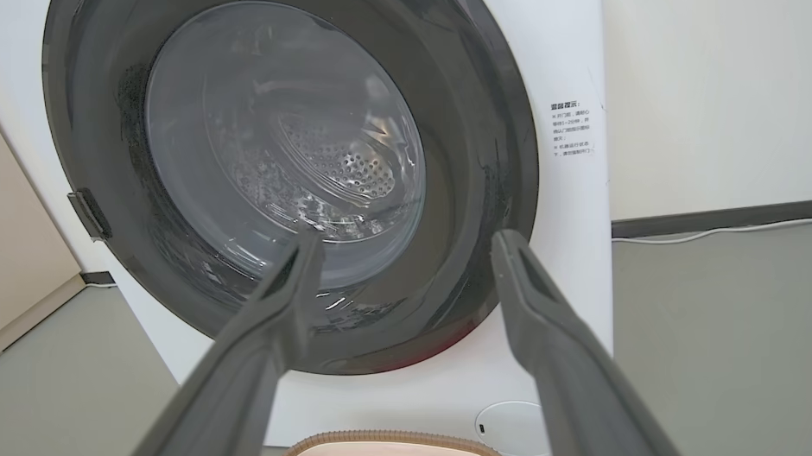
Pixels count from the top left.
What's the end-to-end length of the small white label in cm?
4.4
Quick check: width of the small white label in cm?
3.1
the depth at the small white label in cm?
30.8
